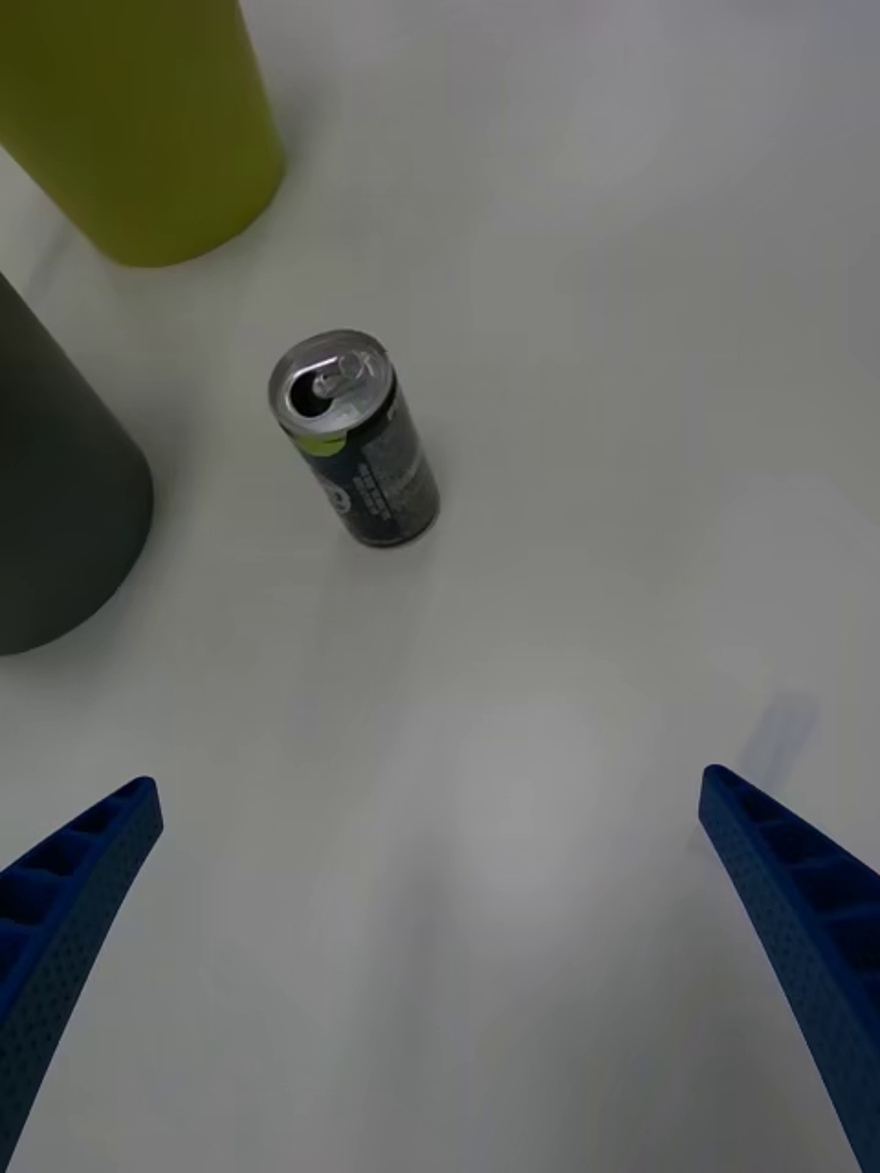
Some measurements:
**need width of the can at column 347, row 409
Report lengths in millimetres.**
46mm

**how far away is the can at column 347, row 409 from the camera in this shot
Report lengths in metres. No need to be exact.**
Roughly 0.28m.

